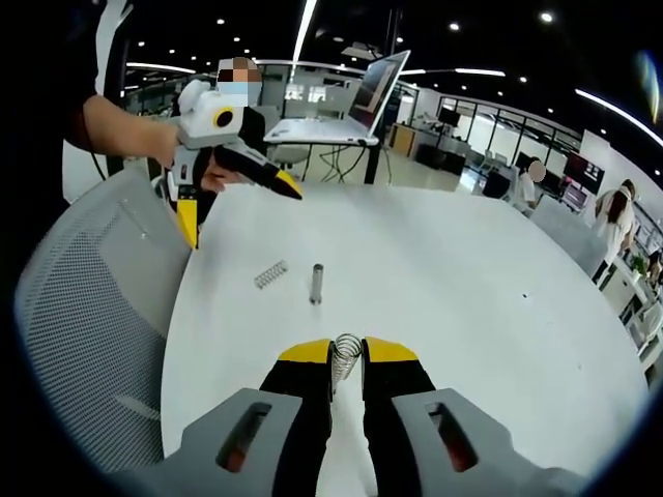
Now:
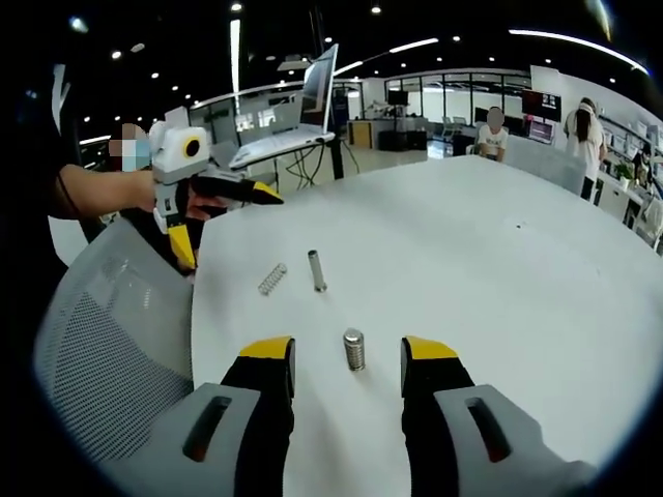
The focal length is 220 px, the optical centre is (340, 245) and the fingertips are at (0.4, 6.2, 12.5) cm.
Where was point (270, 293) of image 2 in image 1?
[264, 287]
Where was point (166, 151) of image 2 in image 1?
[196, 114]
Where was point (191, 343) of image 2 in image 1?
[172, 312]
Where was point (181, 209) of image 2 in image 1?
[197, 180]
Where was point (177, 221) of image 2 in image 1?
[189, 193]
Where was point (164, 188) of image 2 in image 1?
[185, 152]
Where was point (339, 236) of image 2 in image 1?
[350, 245]
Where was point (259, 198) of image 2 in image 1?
[279, 187]
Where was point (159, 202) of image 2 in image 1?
[175, 166]
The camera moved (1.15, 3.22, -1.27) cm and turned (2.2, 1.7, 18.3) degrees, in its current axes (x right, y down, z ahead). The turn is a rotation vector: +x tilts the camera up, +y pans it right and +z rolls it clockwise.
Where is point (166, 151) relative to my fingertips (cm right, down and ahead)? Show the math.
Match in image 1: (196, 114)
Lens distortion: too large to triangulate
Estimated depth: about 17.4 cm
Right of the camera: about -20.0 cm
Down from the camera: about -10.7 cm
Offset = (right, down, depth) - fingertips = (-20.0, -10.7, 17.4) - (0.4, 6.2, 12.5) = (-20.4, -16.9, 4.9) cm
If I closed now, would that point be between the fingertips? no
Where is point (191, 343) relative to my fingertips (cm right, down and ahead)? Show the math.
Match in image 1: (172, 312)
Lens distortion: too large to triangulate
Estimated depth: about 21.0 cm
Right of the camera: about -19.0 cm
Down from the camera: about 12.4 cm
Offset = (right, down, depth) - fingertips = (-19.0, 12.4, 21.0) - (0.4, 6.2, 12.5) = (-19.4, 6.2, 8.5) cm
If I closed now, would that point be between the fingertips? no
